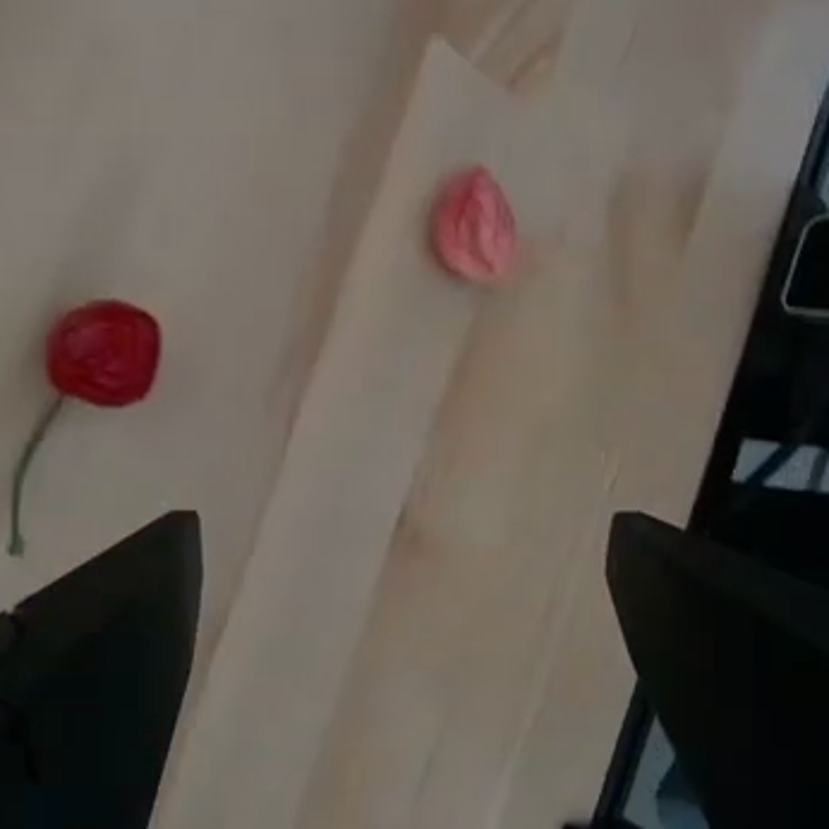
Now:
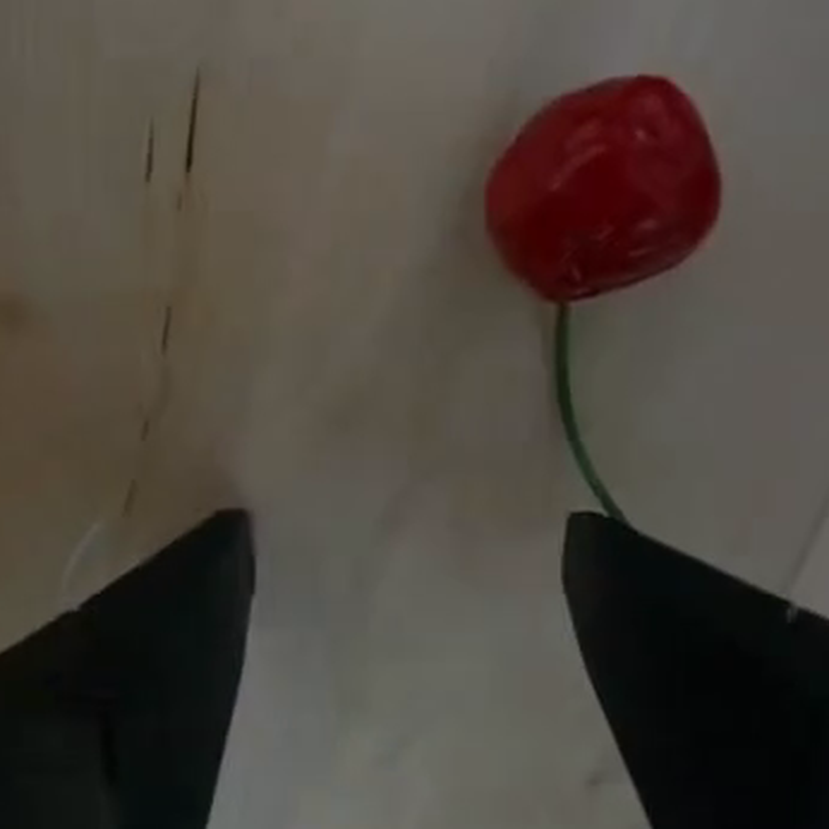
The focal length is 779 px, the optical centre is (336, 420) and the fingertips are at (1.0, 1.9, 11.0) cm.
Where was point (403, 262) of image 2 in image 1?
out of view
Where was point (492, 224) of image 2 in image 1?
[45, 360]
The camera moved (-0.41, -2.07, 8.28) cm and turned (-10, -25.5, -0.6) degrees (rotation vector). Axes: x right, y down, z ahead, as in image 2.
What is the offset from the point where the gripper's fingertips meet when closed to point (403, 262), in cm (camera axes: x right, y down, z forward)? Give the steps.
Same point in image 1: out of view, so can't triangulate
Depth by eye: about 9.8 cm
Right of the camera = (x - centre x) * depth / focal length = (403 - 336) * 9.8 / 779 = 0.8 cm
Down from the camera = (y - centre y) * depth / focal length = (262 - 420) * 9.8 / 779 = -2.0 cm
From the fingertips = (right, down, depth) - fingertips = (0.8, -2.0, 9.8) - (1.0, 1.9, 11.0) = (-0.2, -3.9, -1.2) cm
Is that point where the fingertips would close? no
